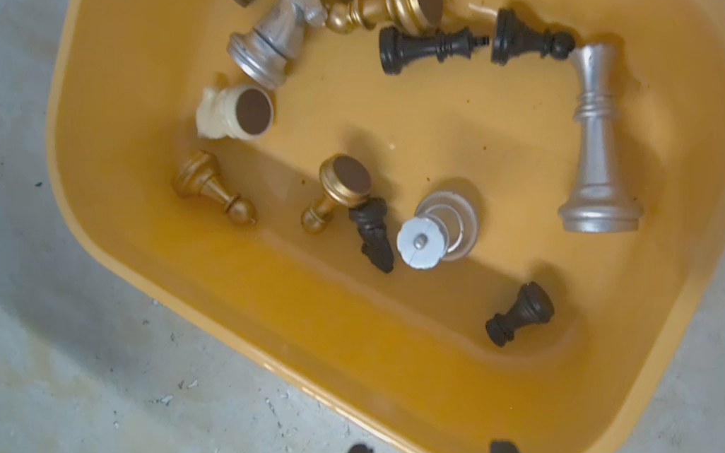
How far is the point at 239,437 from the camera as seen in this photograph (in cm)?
28.5

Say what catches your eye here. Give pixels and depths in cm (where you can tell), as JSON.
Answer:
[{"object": "storage box", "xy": [710, 142]}, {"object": "silver knight", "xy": [277, 28], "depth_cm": 21.2}]

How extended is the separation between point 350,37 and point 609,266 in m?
0.151

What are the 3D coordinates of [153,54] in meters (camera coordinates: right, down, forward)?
(-0.095, -0.076, 0.232)

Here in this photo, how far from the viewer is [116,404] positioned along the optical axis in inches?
12.57

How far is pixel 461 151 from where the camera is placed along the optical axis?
208mm

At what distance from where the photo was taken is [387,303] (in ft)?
0.753

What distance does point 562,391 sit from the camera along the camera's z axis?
18.6cm

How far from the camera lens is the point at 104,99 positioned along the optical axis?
22.2 cm

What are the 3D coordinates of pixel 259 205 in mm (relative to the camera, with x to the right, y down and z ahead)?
(-50, -11, 254)

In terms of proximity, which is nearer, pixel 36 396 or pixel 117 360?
pixel 117 360

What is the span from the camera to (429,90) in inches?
8.25

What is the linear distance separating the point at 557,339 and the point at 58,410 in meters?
0.309

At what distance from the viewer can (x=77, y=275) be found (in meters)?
0.318

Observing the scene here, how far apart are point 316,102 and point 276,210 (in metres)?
0.055

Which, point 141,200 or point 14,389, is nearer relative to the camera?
point 141,200

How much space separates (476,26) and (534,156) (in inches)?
2.31

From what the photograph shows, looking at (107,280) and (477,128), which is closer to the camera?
(477,128)
